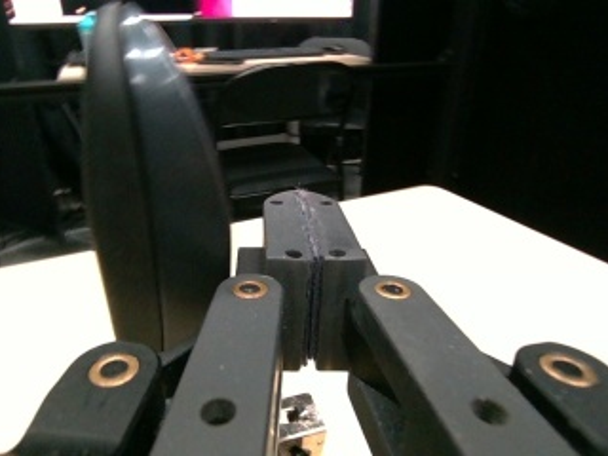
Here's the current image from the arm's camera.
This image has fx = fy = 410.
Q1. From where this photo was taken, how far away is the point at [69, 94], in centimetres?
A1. 93.8

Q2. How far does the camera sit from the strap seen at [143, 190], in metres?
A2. 0.082

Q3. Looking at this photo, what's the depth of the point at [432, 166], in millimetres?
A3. 1475

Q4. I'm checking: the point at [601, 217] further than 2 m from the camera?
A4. No.

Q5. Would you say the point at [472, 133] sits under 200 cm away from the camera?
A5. Yes.

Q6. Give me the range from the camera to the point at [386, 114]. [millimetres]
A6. 1380

